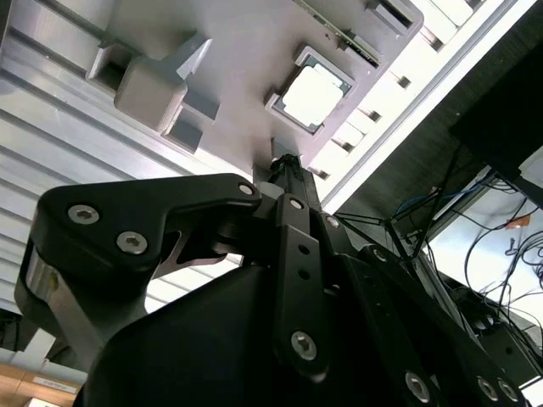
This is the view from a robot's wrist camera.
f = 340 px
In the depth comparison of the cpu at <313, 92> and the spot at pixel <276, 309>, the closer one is the spot at pixel <276, 309>.
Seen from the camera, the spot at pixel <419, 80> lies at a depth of 312 mm.
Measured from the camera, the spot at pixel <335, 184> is 371 mm away.
